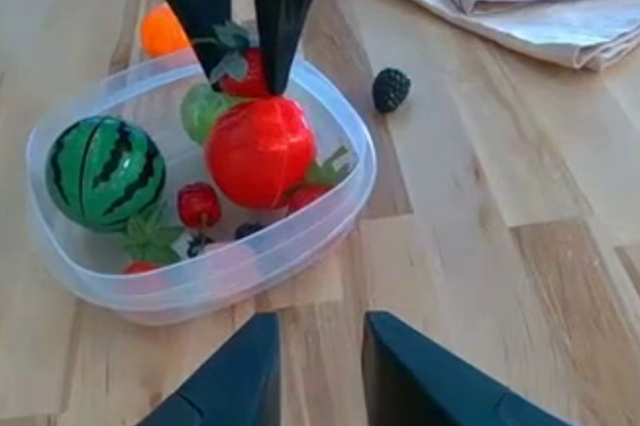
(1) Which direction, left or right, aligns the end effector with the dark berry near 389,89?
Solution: right
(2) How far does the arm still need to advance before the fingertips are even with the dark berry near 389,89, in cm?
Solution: 29.4
